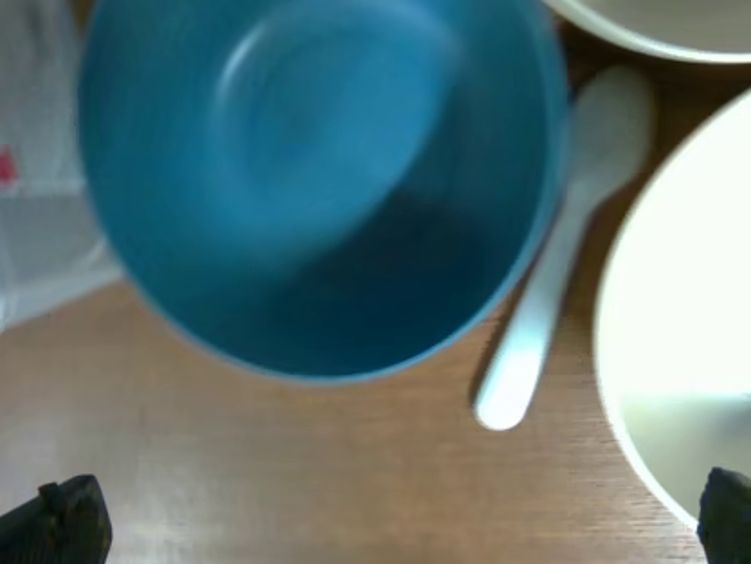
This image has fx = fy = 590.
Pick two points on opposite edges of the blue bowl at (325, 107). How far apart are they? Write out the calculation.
True size ≈ 16.6 cm
Edges: (89, 175), (559, 175)
Apparent size = 559 - 89 = 470 px
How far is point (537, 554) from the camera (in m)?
0.276
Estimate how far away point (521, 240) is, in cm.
19.3
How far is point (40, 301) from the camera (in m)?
0.222
